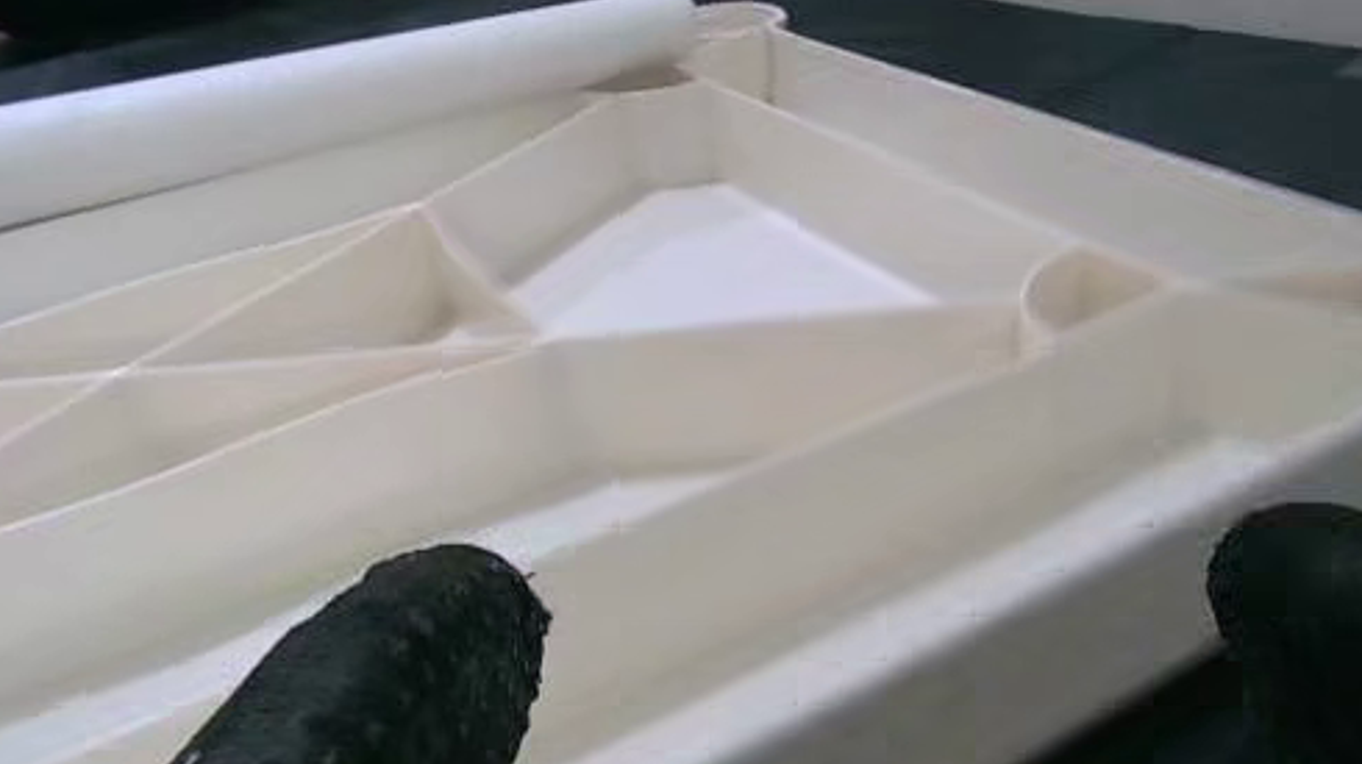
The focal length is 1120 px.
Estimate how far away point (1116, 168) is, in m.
0.279
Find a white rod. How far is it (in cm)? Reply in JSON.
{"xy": [29, 162], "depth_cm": 28.4}
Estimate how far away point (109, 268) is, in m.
0.294
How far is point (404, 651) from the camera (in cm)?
7.6
